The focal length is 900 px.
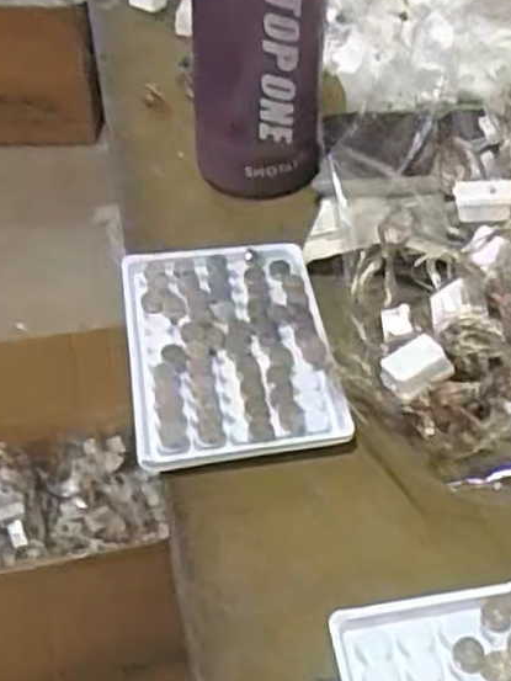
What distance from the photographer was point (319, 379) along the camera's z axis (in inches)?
16.51

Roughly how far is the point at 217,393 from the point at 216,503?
0.051 meters

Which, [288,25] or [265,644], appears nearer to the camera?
[265,644]

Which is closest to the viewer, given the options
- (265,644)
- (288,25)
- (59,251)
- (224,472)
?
(265,644)

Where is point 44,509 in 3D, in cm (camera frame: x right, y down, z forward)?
(-22.2, 17.7, 98.0)

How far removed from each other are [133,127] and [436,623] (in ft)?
1.196

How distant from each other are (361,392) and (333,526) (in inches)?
2.68

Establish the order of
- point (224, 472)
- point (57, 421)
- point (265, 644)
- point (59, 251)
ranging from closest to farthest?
1. point (265, 644)
2. point (224, 472)
3. point (57, 421)
4. point (59, 251)

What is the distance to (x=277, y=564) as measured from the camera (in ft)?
1.204

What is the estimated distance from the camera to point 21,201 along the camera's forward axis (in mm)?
1623

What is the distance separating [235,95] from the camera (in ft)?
1.619

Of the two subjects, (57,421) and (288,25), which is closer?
(288,25)

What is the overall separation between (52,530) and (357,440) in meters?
0.638

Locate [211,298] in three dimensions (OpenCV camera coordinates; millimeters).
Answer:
(-22, -21, 451)

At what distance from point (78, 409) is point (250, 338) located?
2.047ft

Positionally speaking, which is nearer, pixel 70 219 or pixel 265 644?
pixel 265 644

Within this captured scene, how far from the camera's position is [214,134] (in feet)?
1.672

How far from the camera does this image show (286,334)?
43.7cm

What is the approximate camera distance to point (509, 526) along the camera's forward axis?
0.383 meters

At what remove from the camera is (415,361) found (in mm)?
386

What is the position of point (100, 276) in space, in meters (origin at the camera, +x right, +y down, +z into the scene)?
(-0.240, -0.100, 1.404)

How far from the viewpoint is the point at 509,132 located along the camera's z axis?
484 millimetres

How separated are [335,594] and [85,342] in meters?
0.660
